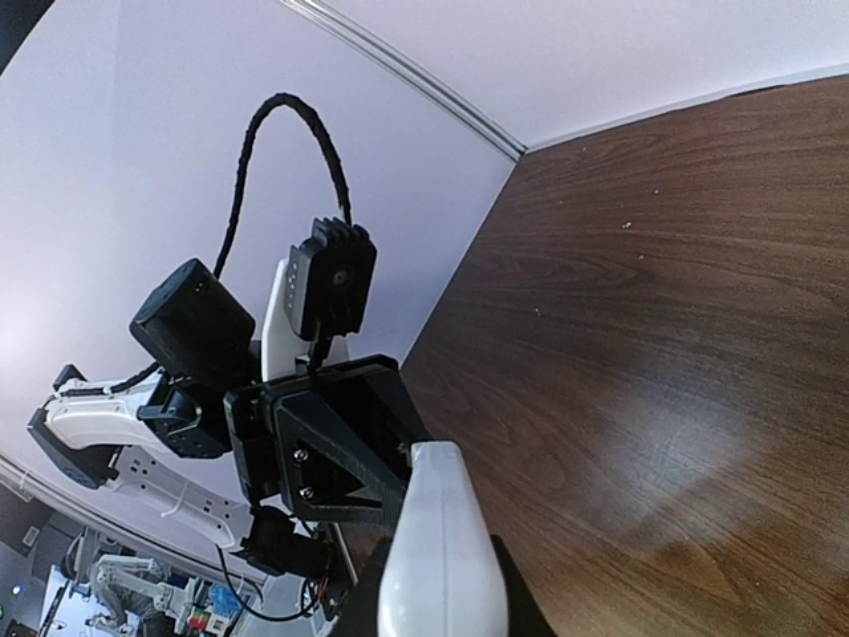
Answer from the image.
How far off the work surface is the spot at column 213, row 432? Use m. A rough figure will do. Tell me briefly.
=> It's 0.26 m up.
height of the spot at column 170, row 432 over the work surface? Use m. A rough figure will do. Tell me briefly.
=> It's 0.28 m up.
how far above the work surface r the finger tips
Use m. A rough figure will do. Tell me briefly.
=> The tips are 0.22 m up.
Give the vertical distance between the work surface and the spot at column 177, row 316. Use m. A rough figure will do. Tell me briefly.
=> It's 0.31 m up.
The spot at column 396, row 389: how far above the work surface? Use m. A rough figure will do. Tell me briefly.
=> It's 0.20 m up.
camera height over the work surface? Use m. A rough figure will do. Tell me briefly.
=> It's 0.28 m up.
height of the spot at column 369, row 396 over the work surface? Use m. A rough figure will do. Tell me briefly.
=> It's 0.20 m up.
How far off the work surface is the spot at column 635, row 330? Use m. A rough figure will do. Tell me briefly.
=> Its height is 0.00 m.
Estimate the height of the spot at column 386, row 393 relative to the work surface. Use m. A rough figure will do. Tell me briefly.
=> It's 0.20 m up.
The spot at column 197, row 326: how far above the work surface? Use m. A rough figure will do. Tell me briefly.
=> Its height is 0.30 m.
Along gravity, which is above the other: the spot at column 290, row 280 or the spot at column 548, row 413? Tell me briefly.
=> The spot at column 290, row 280 is higher.
